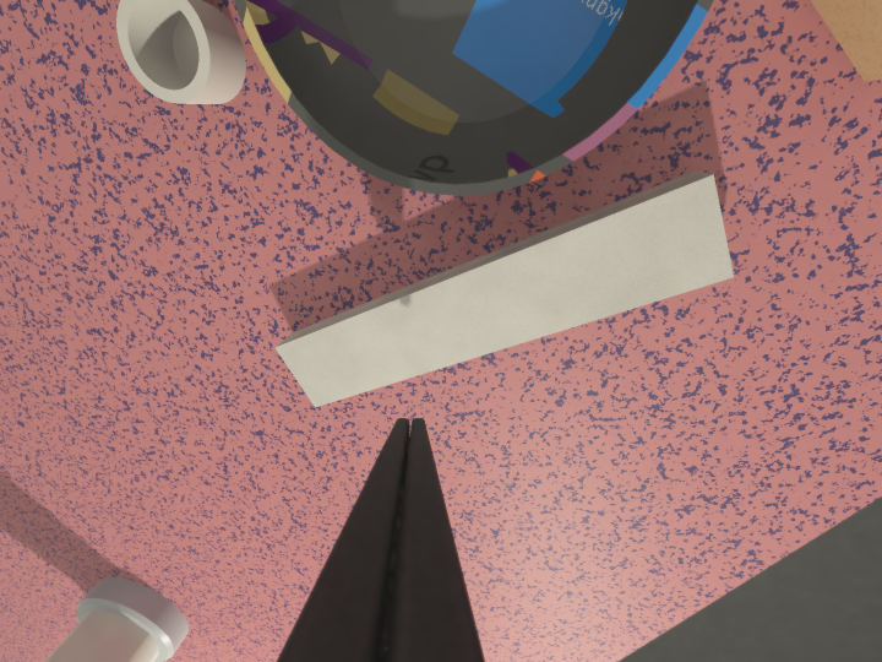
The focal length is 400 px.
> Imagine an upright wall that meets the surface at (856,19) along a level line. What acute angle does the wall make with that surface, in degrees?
0
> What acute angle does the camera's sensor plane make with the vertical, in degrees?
62
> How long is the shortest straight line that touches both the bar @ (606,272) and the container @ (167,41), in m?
0.09
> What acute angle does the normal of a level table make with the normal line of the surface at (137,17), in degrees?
89
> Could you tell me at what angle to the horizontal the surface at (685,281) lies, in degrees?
0
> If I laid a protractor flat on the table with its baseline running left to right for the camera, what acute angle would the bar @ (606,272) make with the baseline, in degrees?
25
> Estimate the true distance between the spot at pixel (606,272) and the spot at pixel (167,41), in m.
0.17
